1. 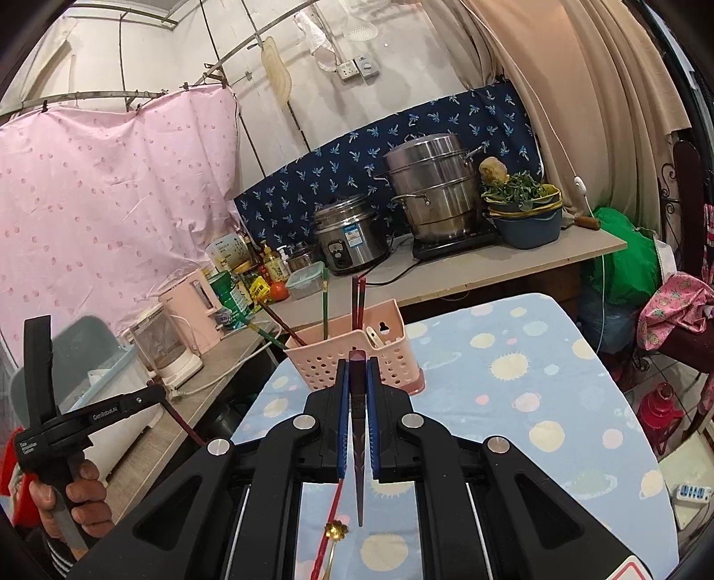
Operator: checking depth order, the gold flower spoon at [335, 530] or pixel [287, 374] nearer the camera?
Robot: The gold flower spoon at [335, 530]
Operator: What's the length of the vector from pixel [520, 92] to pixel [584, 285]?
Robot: About 753 millimeters
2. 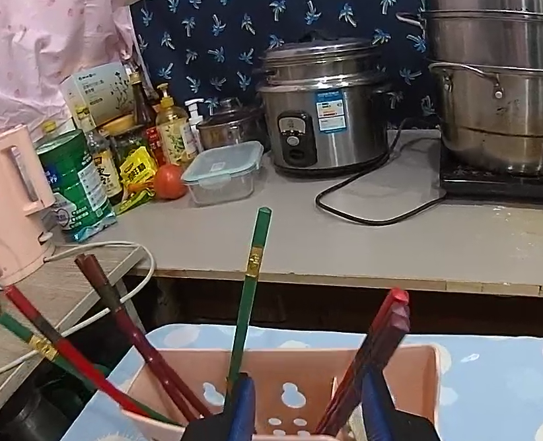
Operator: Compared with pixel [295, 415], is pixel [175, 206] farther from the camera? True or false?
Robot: True
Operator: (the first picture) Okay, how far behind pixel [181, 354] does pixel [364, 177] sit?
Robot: About 430 millimeters
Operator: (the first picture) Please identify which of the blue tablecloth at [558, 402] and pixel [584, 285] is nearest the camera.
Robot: The blue tablecloth at [558, 402]
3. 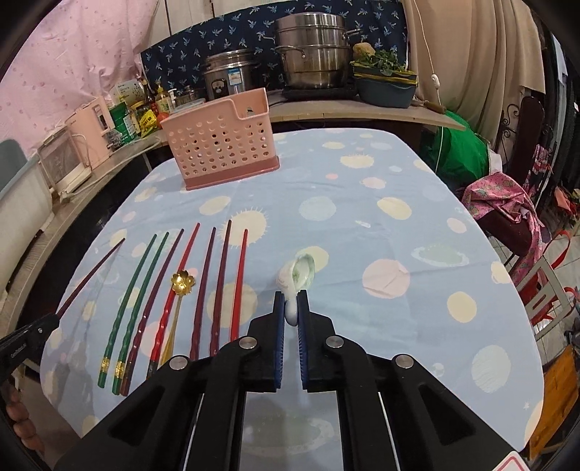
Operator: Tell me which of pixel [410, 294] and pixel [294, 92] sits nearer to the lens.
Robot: Pixel [410, 294]
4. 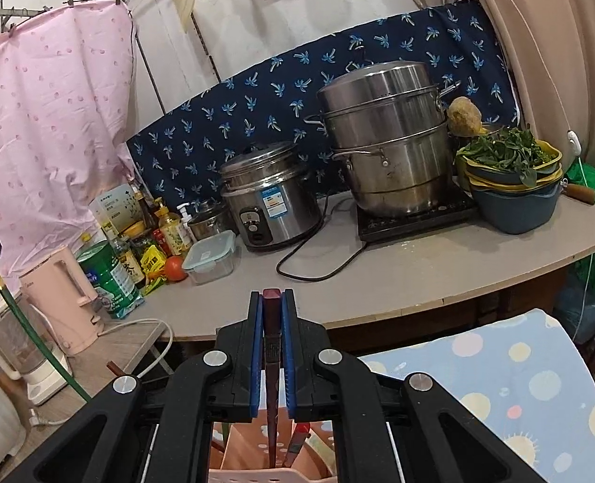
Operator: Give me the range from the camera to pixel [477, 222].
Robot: About 570 millimeters
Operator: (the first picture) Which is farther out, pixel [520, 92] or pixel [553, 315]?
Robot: Pixel [520, 92]
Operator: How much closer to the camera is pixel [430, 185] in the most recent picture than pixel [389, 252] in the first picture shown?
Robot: 489 millimeters
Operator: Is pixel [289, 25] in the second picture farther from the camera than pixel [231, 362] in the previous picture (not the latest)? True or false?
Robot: True
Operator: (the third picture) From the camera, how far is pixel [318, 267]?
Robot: About 225 millimeters
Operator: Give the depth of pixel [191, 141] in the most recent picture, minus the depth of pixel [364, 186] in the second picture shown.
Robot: 271 millimeters
